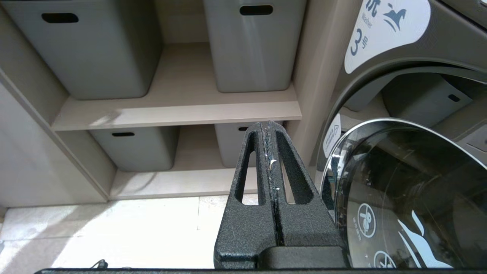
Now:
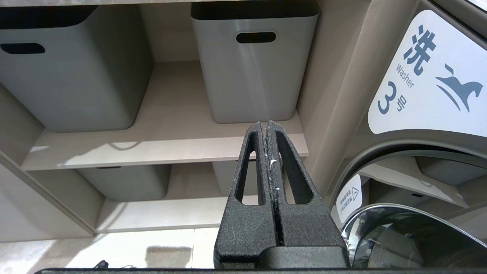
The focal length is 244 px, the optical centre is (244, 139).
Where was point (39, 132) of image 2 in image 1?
[64, 99]
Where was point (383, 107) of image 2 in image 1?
[354, 50]
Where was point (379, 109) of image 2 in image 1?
[351, 53]
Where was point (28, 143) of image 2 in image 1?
[55, 108]
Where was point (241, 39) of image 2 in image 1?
[244, 11]
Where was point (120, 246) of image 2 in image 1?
[132, 210]
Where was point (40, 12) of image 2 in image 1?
out of view
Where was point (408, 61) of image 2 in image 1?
[368, 9]
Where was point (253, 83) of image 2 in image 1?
[254, 53]
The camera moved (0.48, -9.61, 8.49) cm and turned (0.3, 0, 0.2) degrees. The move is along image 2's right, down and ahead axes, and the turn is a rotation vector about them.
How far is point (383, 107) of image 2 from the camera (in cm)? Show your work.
In image 1: (354, 50)
Lens distortion: small
Without the rotation = (354, 50) rotated by (-0.3, 0, -0.2) degrees = (353, 51)
Disparity in y = 51 - 107 = -56 px
Pixels from centre = 51 - 139 = -88 px
Depth = (focal length * move down - pixels from centre * move ahead) / disparity = (244 * (-9.61) - (-88) * 8.49) / (-56) = (-2344.84 - (-747.12)) / (-56) = -1597.72 / (-56) = 28.5 cm
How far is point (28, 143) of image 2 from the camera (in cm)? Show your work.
In image 1: (55, 108)
Lens distortion: too large to triangulate
Estimated depth ≈ 60.3 cm
